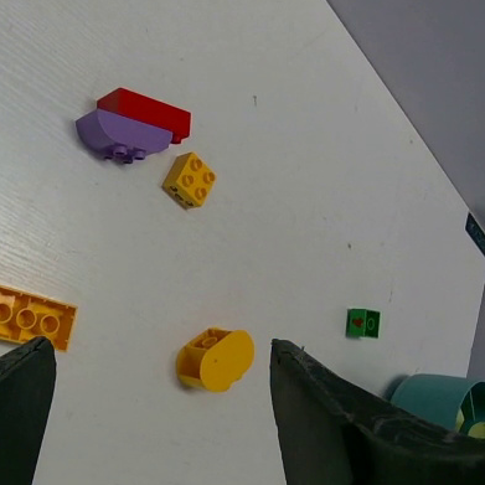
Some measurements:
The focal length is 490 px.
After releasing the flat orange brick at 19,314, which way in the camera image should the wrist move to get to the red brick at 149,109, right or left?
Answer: Right.
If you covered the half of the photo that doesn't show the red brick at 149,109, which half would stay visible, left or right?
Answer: Left.
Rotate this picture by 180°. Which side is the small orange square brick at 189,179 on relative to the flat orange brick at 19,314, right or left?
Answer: Left.
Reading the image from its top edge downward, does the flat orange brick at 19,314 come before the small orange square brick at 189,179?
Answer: No.
